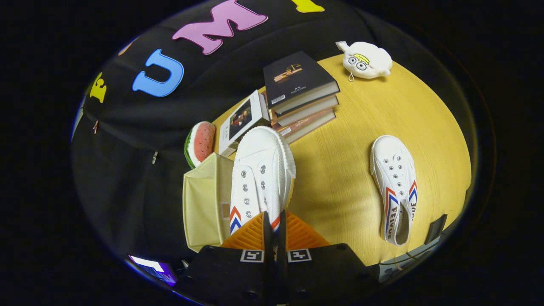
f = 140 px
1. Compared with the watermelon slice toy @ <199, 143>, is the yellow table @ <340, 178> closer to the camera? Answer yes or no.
yes
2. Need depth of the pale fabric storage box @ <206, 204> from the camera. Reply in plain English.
Measured from the camera, the pale fabric storage box @ <206, 204> is 38.2 centimetres away.
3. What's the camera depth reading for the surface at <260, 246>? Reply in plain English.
Relative to the camera, the surface at <260, 246> sits at a depth of 7.7 centimetres.
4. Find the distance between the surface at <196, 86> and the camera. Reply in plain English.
The distance from the camera to the surface at <196, 86> comes out to 59.0 centimetres.
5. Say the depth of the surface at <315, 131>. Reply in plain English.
The scene depth at the surface at <315, 131> is 36.9 centimetres.
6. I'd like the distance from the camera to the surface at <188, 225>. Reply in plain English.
The estimated depth of the surface at <188, 225> from the camera is 29.9 centimetres.
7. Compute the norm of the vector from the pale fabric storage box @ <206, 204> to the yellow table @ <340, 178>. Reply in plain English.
The distance from the pale fabric storage box @ <206, 204> to the yellow table @ <340, 178> is 39.5 centimetres.
